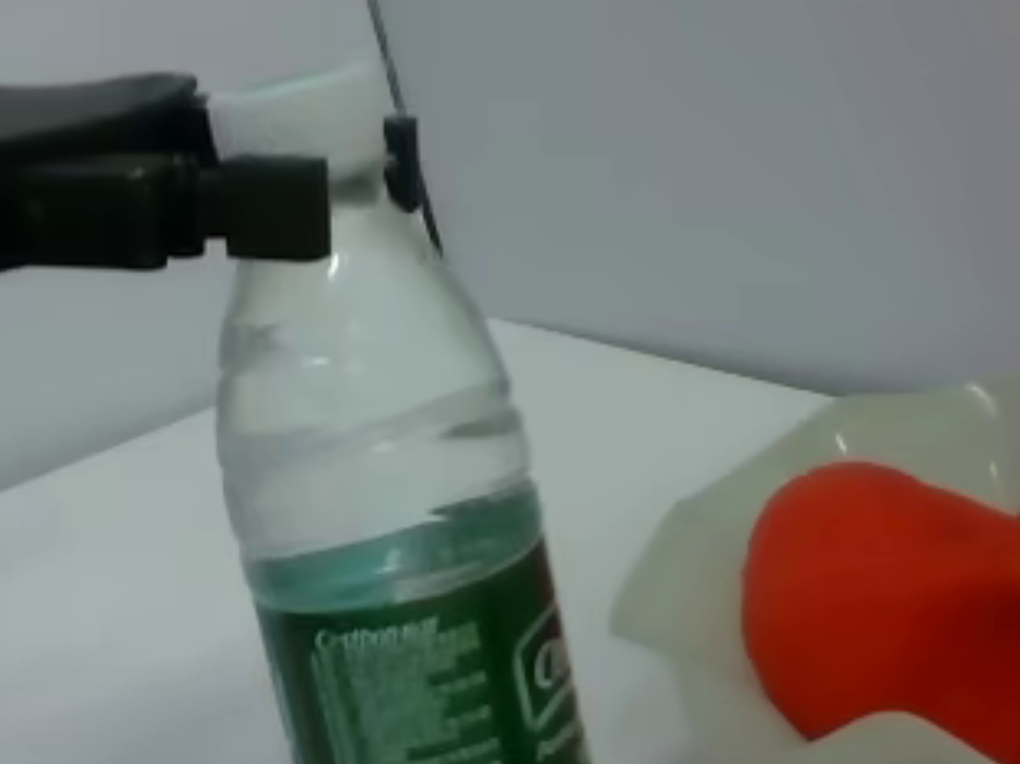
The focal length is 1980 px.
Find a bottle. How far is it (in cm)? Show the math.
Pixel: (378, 493)
Edge pixels: (248, 572), (541, 513)
Apparent size = √((541 - 248)² + (572 - 513)²) = 299 px
Physical size ≈ 6.2 cm
Depth = focal length × physical size / apparent size = 1980 × 6.2 / 299 = 41.1 cm
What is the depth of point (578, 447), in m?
0.749
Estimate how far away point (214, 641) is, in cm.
66.3
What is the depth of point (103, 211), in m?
0.369
